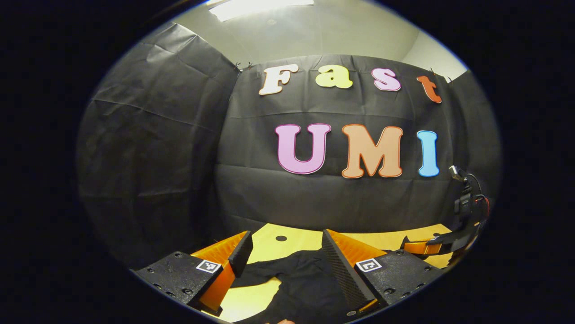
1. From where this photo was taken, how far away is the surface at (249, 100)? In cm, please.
89.6 cm
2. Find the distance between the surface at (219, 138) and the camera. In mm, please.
888 mm
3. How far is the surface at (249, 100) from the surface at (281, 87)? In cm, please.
25.5 cm
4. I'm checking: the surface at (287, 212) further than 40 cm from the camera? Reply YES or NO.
YES
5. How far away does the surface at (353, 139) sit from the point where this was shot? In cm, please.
63.7 cm
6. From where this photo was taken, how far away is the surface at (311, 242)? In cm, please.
54.5 cm
